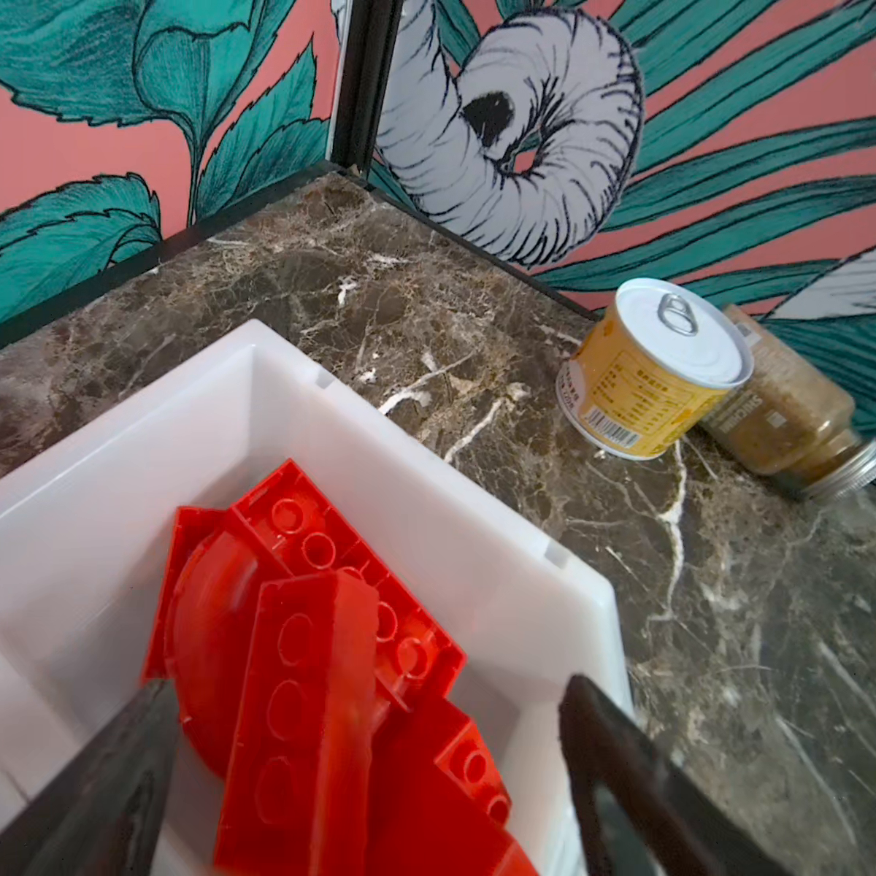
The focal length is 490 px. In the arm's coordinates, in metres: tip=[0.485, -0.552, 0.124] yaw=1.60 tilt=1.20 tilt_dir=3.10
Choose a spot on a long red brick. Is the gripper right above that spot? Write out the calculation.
Long red brick: pixel (306, 683)
Spot straight below the gripper: (341, 739)
Offset right in the image ≈ -0.009 m
Offset up in the image ≈ 0.012 m
Image right, in the arm's axes = (cos(yaw), sin(yaw)) = (cos(1.60), sin(1.60)) = (-0.029, 1.000)
Image up, in the arm's axes = (-sin(yaw), cos(yaw)) = (-1.000, -0.029)
Move = offset right * image right + offset up * image up = -0.009 * (-0.029, 1.000) + 0.012 * (-1.000, -0.029) = (-0.012, -0.009) m
New position = tip + move = (0.485, -0.552) + (-0.012, -0.009) = (0.473, -0.561) m
Distance to move = sqrt((-0.012)^2 + (-0.009)^2) = 0.015 m
Lined up (within 0.02 m)? 0.015 < 0.02, so yes
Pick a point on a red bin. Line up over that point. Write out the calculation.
Red bin: pixel (208, 363)
Spot straight below the gripper: (341, 739)
Offset right in the image ≈ -0.048 m
Offset up in the image ≈ 0.092 m
Image right, in the arm's axes = (cos(yaw), sin(yaw)) = (cos(1.60), sin(1.60)) = (-0.029, 1.000)
Image up, in the arm's axes = (-sin(yaw), cos(yaw)) = (-1.000, -0.029)
Move = offset right * image right + offset up * image up = -0.048 * (-0.029, 1.000) + 0.092 * (-1.000, -0.029) = (-0.091, -0.051) m
New position = tip + move = (0.485, -0.552) + (-0.091, -0.051) = (0.394, -0.603) m
Distance to move = sqrt((-0.091)^2 + (-0.051)^2) = 0.104 m
Lined up to begin with (within 0.02 m)? 0.104 >= 0.02, so no
